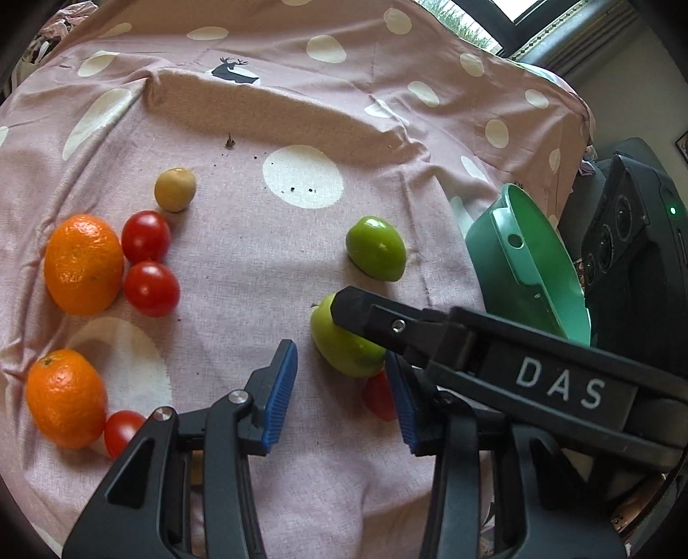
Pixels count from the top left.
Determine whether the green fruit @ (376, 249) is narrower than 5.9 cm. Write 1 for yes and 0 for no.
1

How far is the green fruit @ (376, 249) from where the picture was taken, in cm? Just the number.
16.2

